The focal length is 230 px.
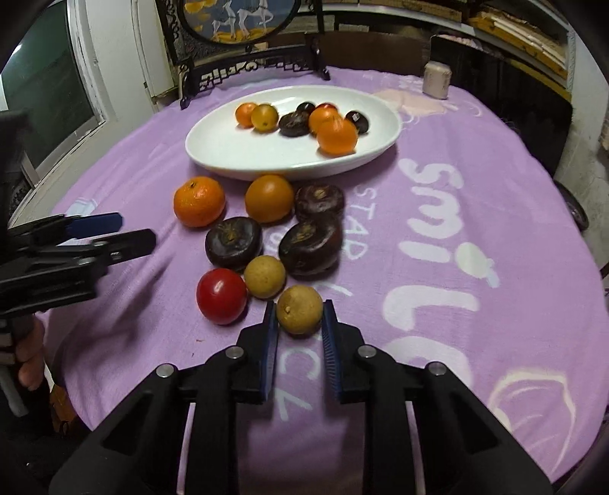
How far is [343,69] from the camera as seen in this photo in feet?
1.795

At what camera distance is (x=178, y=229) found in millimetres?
185

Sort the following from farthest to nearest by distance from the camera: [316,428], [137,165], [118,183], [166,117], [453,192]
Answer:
[166,117]
[137,165]
[118,183]
[453,192]
[316,428]

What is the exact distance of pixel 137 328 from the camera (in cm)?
12.9

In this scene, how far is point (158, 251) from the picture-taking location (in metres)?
0.172

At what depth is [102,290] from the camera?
5.79 inches

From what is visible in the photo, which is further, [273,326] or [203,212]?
[203,212]

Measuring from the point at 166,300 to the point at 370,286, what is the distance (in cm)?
14.0

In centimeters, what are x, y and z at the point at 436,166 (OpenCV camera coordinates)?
(14.7, -9.0, 21.4)

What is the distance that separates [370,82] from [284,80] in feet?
0.739

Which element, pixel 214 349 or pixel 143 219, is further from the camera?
pixel 143 219

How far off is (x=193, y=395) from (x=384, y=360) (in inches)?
2.60

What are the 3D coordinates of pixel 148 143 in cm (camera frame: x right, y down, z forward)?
(-28.3, -19.4, 33.3)

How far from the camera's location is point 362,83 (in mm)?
438

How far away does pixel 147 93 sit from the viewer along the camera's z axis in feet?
3.205

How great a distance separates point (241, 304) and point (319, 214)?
8.1 cm

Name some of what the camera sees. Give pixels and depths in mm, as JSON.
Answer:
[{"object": "red tomato", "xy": [222, 296], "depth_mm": 119}, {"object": "small tan longan", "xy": [299, 309], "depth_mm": 107}]

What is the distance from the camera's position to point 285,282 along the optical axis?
5.81 inches
